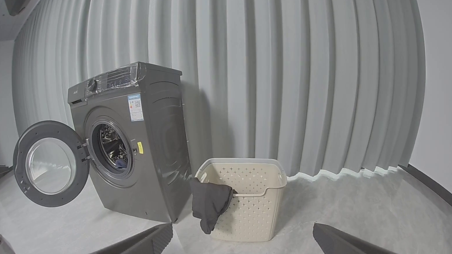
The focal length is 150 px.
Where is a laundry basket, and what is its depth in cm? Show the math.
Pixel: (259, 181)
Edges: (241, 158), (241, 241)
Span in pixels = 241 - 158 = 83 px
Physical span ≈ 41.9 cm
Distance from the camera = focal length × physical span / span in pixels = 150 × 41.9 / 83 = 75.7 cm
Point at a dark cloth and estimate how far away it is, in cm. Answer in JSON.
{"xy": [211, 198], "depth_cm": 53.8}
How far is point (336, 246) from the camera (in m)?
0.070
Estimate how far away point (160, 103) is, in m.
0.657
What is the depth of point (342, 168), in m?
1.238
